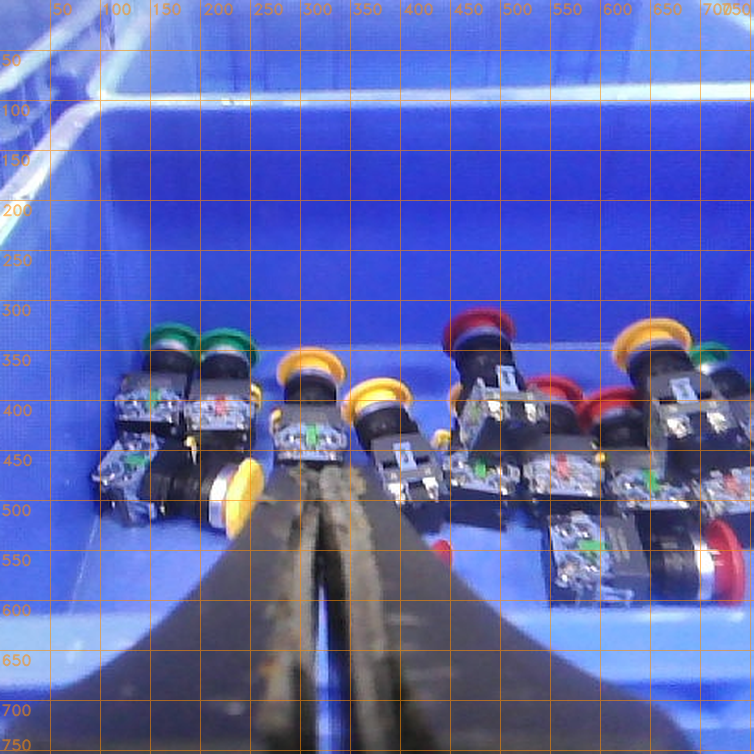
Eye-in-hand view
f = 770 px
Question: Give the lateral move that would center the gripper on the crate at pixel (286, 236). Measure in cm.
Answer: left 1.2 centimeters

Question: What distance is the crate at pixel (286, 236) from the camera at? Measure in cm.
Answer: about 43.7 centimeters

